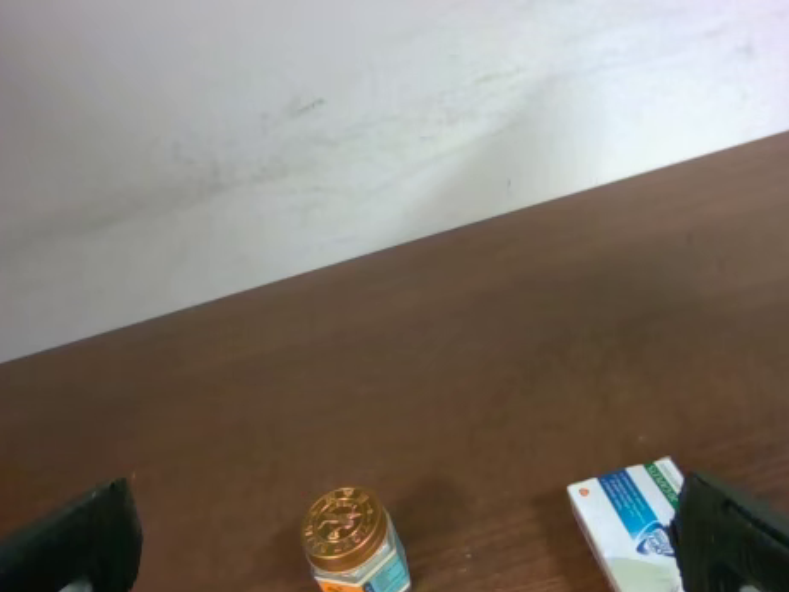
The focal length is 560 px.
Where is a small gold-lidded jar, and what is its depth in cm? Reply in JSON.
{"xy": [354, 553], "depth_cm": 23.5}
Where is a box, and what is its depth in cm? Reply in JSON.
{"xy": [624, 502], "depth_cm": 24.5}
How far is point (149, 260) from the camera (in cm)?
60.9
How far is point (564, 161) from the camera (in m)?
0.604
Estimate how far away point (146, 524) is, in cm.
35.1
